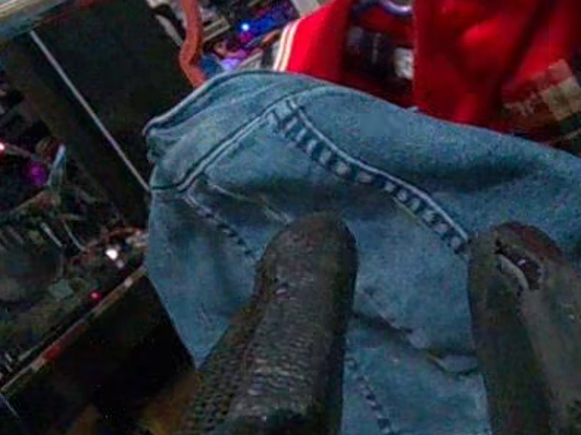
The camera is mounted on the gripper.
From the viewpoint of this photo, the denim jacket @ <419, 163> is 8.6 in away.
Measured from the camera, pixel <562, 83> is 13.6 in away.
Of pixel <93, 290> and pixel <281, 382>, the one with the larger depth is pixel <93, 290>.
Comparing pixel <231, 368> and pixel <58, 96>, the smaller distance from the camera belongs to pixel <231, 368>.
